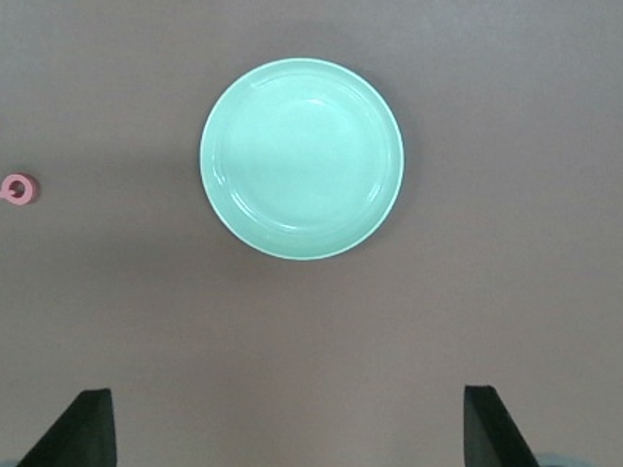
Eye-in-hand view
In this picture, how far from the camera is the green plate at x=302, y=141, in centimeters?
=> 59.4 centimeters
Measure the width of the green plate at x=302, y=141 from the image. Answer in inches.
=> 7.8 inches
